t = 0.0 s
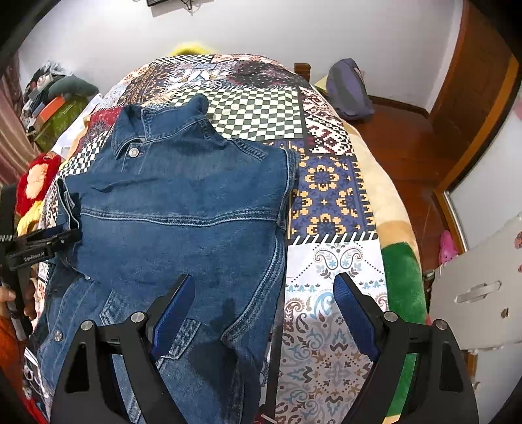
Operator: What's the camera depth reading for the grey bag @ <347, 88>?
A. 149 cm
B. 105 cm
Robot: B.
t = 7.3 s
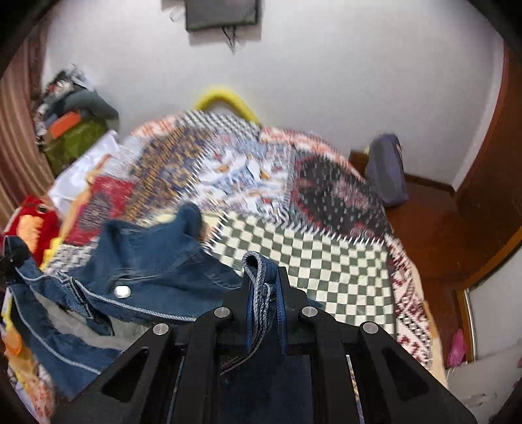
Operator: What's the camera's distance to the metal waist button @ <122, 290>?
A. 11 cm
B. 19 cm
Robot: B.
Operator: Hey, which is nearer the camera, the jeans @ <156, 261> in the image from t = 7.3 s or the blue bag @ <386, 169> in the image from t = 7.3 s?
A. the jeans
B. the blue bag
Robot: A.
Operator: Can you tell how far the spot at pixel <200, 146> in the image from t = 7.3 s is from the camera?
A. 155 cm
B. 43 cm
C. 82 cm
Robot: B.
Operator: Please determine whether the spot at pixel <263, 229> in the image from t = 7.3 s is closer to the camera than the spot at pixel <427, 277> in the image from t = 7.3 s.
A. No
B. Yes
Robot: B.
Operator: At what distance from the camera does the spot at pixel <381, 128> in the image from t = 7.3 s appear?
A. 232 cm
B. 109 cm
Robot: B.
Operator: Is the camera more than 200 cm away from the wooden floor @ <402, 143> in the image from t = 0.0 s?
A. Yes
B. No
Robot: B.
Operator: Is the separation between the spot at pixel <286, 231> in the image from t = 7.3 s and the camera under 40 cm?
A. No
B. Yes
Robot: B.
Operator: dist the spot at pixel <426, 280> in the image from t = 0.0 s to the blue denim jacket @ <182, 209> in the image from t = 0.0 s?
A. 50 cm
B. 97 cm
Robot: B.
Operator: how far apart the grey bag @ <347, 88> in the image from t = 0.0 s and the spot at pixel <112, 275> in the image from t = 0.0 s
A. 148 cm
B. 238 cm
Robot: A.
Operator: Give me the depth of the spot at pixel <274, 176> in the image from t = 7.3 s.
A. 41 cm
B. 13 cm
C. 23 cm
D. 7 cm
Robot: A.
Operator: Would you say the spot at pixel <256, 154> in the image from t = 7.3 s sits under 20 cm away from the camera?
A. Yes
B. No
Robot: B.
